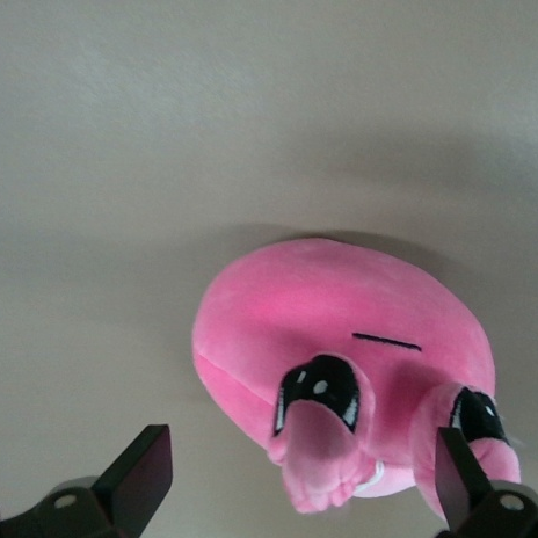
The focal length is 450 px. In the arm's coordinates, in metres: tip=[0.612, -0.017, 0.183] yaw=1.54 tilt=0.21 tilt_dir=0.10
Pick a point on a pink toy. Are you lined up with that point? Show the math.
Pink toy: pixel (334, 350)
Going straight down, the gripper lands at: (304, 434)
Gap right in the image ≈ 0.014 m
Gap up in the image ≈ 0.011 m
Image right, in the arm's axes = (cos(yaw), sin(yaw)) = (cos(1.54), sin(1.54)) = (0.031, 1.000)
Image up, in the arm's axes = (-sin(yaw), cos(yaw)) = (-1.000, 0.031)
Move = gap right * image right + gap up * image up = 0.014 * (0.031, 1.000) + 0.011 * (-1.000, 0.031) = (-0.011, 0.014) m
Target = tip + move = (0.612, -0.017) + (-0.011, 0.014) = (0.601, -0.003) m
Length of the move = sqrt((-0.011)^2 + 0.014^2) = 0.018 m
Lined up (within 0.02 m)? 0.018 < 0.02, so yes
